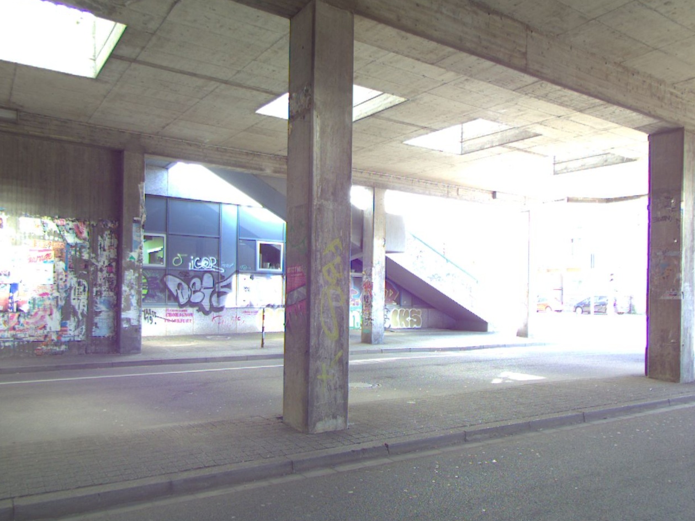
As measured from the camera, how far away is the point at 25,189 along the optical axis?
11.0 m

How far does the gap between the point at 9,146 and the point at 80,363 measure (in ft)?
15.1

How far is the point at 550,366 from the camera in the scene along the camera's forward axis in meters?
11.0

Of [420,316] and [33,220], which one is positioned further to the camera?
[420,316]

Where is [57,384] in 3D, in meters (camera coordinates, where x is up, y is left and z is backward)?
(-1.82, 4.46, -7.95)

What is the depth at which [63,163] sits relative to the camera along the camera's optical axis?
1147cm

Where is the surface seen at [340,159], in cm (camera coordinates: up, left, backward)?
(96, 8, -547)

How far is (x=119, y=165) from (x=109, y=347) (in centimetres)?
394

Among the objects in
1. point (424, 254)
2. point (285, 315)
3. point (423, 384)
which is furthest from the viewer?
point (424, 254)

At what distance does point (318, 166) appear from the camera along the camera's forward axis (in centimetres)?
527

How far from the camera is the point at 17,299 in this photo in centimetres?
1083

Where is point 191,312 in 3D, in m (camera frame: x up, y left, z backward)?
(-1.54, 4.88, -16.55)

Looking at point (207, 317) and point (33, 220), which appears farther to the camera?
point (207, 317)

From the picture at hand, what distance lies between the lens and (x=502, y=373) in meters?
10.0

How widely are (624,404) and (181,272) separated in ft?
41.8

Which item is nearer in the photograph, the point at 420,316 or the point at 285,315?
the point at 285,315

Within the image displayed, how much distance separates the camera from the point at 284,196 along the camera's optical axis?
5530mm

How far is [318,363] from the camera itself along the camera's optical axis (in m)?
5.24

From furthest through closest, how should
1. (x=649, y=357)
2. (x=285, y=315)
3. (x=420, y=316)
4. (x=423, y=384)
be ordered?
1. (x=420, y=316)
2. (x=649, y=357)
3. (x=423, y=384)
4. (x=285, y=315)

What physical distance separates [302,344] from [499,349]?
10.7m

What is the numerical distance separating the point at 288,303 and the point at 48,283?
8.22 meters

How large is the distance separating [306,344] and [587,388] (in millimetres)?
4812

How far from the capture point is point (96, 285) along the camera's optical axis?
11.8 meters
